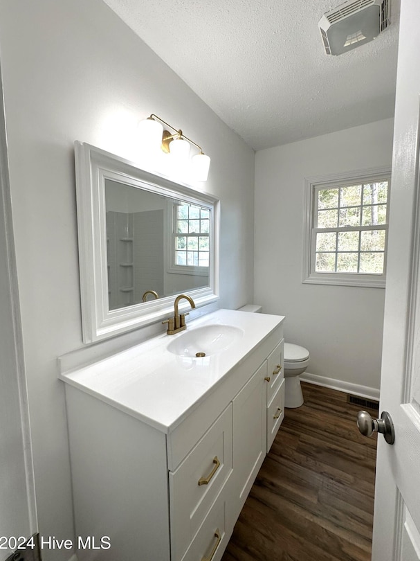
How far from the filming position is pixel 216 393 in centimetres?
92

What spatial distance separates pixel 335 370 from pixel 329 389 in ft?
0.63

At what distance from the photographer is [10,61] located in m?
0.74

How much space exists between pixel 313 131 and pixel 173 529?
9.03ft

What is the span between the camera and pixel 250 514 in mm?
1262

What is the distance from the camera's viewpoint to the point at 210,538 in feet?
3.05

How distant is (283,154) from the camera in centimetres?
242

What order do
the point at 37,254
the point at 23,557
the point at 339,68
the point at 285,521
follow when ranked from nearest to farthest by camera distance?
the point at 23,557 < the point at 37,254 < the point at 285,521 < the point at 339,68

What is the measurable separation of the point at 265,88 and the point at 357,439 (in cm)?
255

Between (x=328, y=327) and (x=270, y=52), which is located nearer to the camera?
(x=270, y=52)

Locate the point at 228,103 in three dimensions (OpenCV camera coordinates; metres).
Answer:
(0.14, -1.32, 1.76)

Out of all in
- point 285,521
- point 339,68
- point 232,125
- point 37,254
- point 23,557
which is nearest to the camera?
point 23,557

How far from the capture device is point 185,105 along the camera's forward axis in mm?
1532

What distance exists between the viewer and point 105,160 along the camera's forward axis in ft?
3.31

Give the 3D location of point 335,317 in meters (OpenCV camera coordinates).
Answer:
(1.20, 0.35, 2.33)

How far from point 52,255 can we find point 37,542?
0.79m

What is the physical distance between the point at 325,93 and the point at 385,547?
227 cm

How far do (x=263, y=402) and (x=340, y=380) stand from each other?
1.33 metres

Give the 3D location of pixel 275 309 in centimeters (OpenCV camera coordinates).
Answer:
(71, 31, 263)

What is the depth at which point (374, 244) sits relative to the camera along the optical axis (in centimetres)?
219

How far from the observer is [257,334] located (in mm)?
1399

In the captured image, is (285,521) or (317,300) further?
(317,300)

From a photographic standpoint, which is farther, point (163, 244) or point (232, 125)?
point (232, 125)
